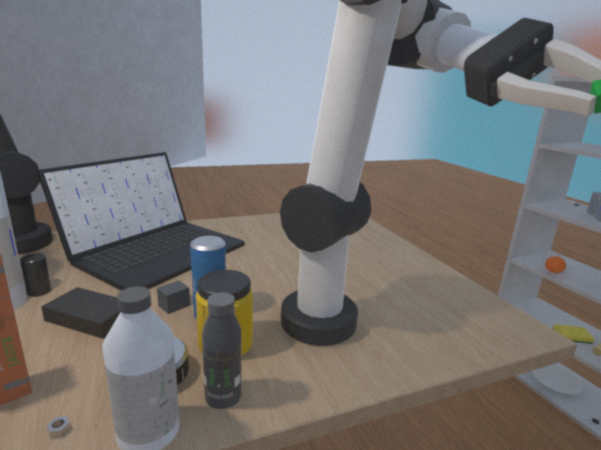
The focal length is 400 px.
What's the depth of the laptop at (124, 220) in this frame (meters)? About 0.904 metres.
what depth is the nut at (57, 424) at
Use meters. About 0.440 metres.
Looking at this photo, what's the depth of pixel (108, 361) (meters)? About 0.381 metres.
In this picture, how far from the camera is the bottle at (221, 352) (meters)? About 0.450 metres.
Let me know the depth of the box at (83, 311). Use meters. About 0.607 metres.
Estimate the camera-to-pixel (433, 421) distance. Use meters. About 1.346 metres.
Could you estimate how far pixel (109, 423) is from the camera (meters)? About 0.450 metres.
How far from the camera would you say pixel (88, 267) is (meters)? About 0.777 metres.
